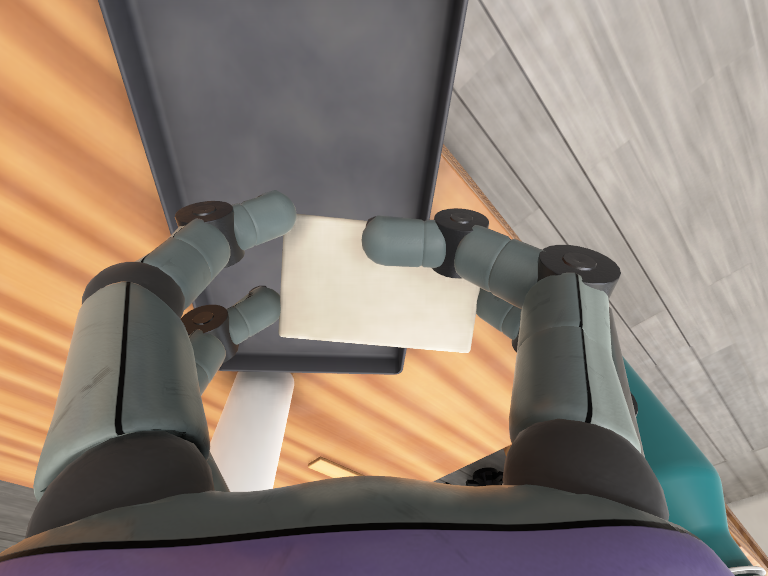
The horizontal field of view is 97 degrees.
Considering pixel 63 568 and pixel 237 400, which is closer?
pixel 63 568

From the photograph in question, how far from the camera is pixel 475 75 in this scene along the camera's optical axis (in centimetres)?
85.2

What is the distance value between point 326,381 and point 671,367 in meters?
1.859

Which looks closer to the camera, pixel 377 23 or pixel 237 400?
pixel 377 23

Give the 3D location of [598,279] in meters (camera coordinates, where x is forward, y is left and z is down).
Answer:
(0.073, -0.047, -0.002)

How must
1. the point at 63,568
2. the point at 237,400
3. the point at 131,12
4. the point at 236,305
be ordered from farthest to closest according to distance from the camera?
the point at 237,400 → the point at 131,12 → the point at 236,305 → the point at 63,568

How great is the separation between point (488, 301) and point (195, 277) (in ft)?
0.331

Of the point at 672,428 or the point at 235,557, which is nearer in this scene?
the point at 235,557

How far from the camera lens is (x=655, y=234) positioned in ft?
3.763

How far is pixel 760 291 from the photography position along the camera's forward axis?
1.319m

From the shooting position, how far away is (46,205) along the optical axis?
24.4 centimetres

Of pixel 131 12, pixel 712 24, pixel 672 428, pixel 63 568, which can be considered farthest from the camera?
pixel 712 24

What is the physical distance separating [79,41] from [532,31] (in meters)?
0.936

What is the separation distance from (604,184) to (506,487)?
1.242 metres

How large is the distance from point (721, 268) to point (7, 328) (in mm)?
1846

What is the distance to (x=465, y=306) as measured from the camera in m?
0.137

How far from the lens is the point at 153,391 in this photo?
4.9cm

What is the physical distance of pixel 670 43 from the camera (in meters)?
0.831

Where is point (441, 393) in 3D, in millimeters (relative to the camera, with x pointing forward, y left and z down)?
(393, -67, 123)

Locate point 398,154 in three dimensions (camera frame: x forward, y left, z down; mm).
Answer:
(232, -10, -92)

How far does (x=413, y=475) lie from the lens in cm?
50.7

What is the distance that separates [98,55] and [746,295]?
195.9cm

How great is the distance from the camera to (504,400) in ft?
1.335
